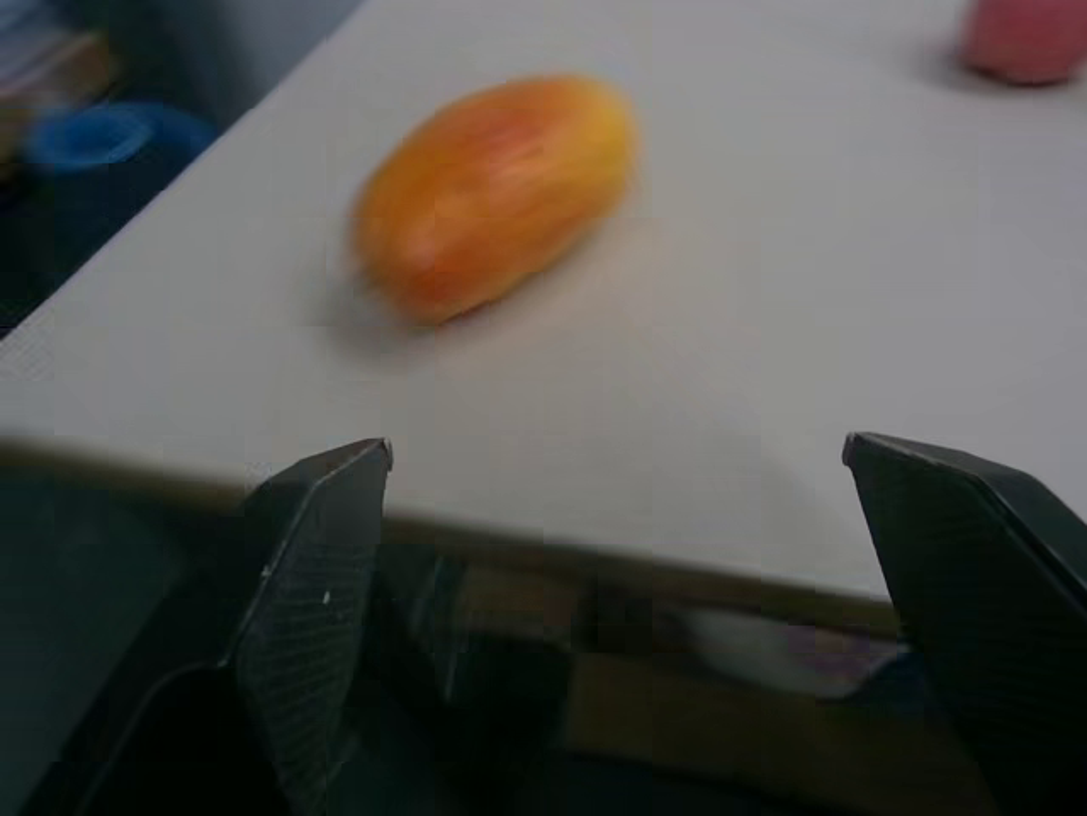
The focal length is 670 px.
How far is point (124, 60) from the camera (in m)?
0.87
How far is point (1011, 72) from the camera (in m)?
0.27
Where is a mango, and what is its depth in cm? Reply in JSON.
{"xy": [493, 192], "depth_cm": 18.4}
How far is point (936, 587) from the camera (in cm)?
7.8
